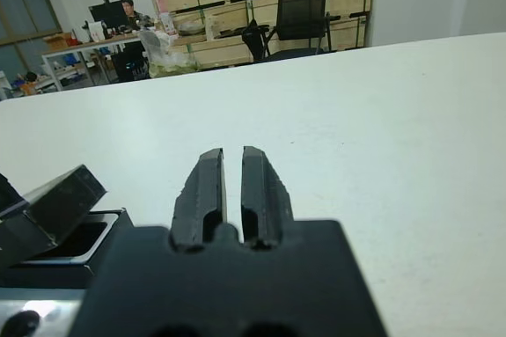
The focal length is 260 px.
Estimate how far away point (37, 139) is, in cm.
42.1
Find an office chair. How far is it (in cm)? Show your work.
Pixel: (299, 18)
Endpoints: (243, 31), (329, 18)
Apparent span = sqrt((329 - 243)^2 + (31 - 18)^2) = 87 px
Physical span: about 66.9 cm
Distance = focal length * physical span / apparent span = 260 * 66.9 / 87 = 199.9 cm
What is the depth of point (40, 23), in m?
3.978
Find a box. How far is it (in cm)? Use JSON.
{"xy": [76, 243], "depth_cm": 16.9}
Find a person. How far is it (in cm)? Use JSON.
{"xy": [128, 5], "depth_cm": 319.9}
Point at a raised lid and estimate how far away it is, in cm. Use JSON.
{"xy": [26, 221], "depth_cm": 14.2}
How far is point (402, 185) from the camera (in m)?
0.196
